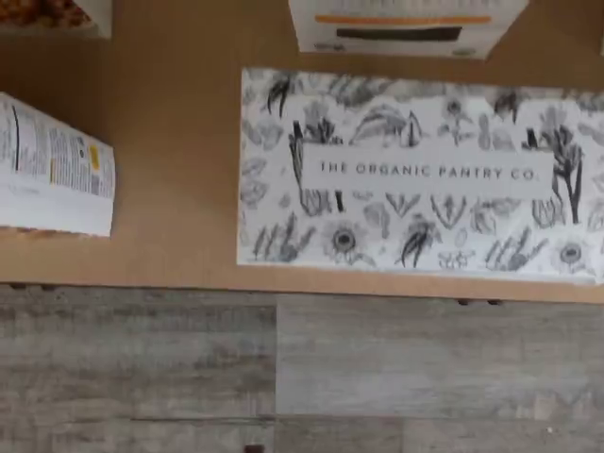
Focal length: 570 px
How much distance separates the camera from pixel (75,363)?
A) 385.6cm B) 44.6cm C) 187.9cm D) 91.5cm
B) 44.6cm
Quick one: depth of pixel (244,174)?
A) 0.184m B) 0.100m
A) 0.184m
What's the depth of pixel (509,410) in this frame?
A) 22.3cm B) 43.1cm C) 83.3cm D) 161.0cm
B) 43.1cm
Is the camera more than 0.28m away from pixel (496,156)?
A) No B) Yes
A) No
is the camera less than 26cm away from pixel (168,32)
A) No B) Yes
A) No
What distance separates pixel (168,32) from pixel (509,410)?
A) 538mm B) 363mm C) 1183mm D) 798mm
B) 363mm
